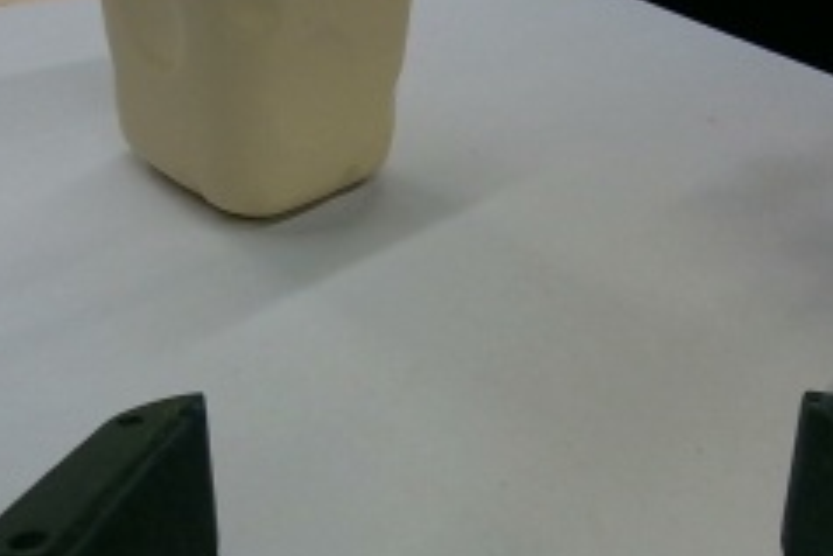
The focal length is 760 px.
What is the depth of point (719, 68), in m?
0.477
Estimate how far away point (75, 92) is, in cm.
32.1
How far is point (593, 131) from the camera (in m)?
0.378
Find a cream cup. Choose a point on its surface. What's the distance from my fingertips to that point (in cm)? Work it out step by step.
Where the fingertips would meet: at (509, 424), depth ≈ 11.2 cm
Cream cup: at (257, 75), depth ≈ 22.3 cm
Forward = object depth − fingertip depth = 22.3 − 11.2 = 11.1 cm
Right of the fingertips ≈ -6.4 cm
Down from the fingertips ≈ -9.7 cm
Distance = √(forward² + right² + down²) = √(11.1² + (-6.4)² + (-9.7)²) = 16.1 cm
